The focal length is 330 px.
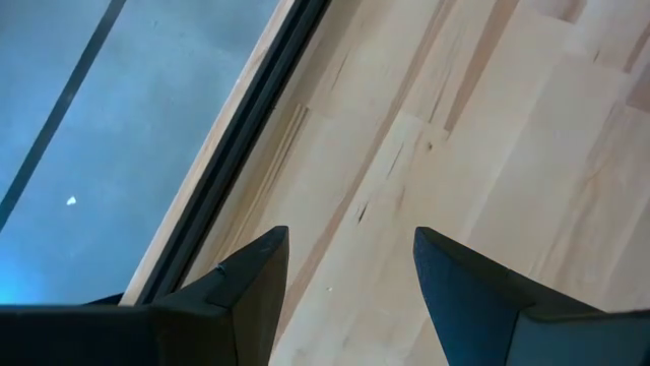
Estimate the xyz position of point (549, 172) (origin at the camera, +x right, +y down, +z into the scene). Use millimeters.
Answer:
(159, -10, 233)

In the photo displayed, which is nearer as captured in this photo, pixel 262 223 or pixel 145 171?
pixel 262 223

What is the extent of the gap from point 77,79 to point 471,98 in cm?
180.4

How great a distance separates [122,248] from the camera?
4.364 feet

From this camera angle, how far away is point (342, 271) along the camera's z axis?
253 mm

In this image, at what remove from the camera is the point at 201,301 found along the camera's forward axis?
0.196 feet

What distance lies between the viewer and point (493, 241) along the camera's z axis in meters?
0.23

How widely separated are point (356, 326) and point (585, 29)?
0.909 ft

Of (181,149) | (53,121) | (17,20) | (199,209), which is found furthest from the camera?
(17,20)

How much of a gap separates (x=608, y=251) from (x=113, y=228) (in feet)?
5.14

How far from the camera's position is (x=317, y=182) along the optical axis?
0.27m

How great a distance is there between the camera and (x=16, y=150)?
1503mm

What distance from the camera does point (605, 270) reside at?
218 millimetres

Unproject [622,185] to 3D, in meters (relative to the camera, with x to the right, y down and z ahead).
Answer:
(0.202, 0.000, 0.223)

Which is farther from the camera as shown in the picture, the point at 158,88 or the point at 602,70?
the point at 158,88

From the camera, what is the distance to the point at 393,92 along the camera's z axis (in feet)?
0.86

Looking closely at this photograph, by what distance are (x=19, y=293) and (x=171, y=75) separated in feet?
3.75
